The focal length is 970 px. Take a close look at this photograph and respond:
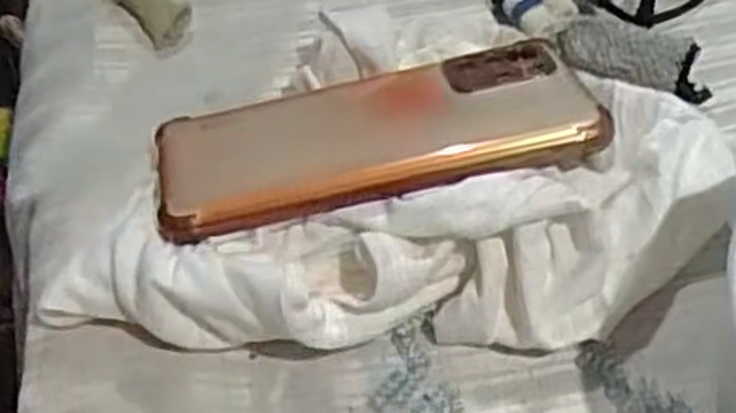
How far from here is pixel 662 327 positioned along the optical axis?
0.346m

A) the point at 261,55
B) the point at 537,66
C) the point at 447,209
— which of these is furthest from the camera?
the point at 261,55

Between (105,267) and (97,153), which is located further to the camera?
(97,153)

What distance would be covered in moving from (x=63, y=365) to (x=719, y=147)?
256mm

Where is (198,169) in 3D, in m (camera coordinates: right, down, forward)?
(-0.064, -0.014, 0.362)

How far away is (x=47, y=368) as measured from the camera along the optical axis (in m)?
0.343

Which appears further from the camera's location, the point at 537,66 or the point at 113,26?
the point at 113,26

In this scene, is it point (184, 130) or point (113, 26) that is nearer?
point (184, 130)

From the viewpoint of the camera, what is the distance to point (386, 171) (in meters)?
0.345

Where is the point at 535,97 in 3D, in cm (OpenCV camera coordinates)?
(6.1, -4.0, 36.6)

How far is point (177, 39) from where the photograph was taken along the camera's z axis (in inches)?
17.71

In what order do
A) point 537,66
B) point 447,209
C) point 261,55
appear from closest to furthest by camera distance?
point 447,209, point 537,66, point 261,55

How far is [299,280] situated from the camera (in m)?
0.321

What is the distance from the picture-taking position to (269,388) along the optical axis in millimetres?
342

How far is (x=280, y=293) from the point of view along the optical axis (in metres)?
0.320

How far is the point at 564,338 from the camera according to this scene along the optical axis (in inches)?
13.35

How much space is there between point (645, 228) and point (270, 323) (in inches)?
5.34

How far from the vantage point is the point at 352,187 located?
13.51 inches

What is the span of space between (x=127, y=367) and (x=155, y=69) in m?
0.163

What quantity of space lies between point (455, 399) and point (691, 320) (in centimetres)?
8.8

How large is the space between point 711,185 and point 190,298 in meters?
0.191

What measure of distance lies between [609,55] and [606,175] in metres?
0.076

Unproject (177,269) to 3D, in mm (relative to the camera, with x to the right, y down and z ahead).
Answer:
(-65, 21, 326)
